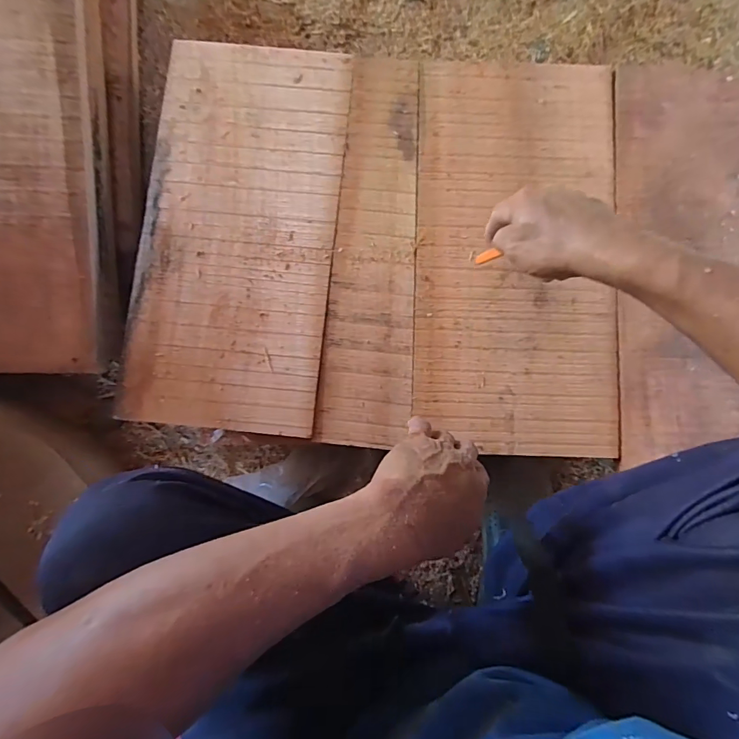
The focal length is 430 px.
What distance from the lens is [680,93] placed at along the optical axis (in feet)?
1.780

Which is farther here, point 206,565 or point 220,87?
point 220,87

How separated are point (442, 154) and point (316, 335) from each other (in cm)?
28.9

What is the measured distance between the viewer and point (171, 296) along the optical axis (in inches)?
21.80

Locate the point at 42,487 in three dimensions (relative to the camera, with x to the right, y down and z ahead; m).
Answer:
(-0.399, 0.144, 0.546)

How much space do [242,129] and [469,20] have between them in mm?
470

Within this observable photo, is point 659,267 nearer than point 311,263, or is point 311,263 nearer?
point 659,267

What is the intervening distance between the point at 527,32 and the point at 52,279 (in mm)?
838

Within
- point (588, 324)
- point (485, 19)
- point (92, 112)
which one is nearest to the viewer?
point (588, 324)

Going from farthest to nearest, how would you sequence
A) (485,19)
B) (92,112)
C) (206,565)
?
(485,19) > (92,112) > (206,565)

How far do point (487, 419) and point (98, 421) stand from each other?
578 mm

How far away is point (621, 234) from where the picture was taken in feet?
0.929

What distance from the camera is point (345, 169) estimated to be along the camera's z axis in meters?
0.559

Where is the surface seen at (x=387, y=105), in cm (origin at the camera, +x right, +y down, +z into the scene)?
(2.4, -35.5, 56.6)

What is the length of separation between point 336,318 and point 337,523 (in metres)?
0.324

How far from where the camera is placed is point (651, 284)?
269mm

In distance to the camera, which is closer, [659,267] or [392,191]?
[659,267]

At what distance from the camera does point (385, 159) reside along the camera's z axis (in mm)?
558

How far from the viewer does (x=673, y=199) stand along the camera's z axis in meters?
0.540

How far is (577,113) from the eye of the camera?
1.814 ft

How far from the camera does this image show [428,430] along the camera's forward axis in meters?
0.361

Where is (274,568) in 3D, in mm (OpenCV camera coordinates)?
(-53, 112, 248)

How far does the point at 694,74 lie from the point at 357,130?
450 mm
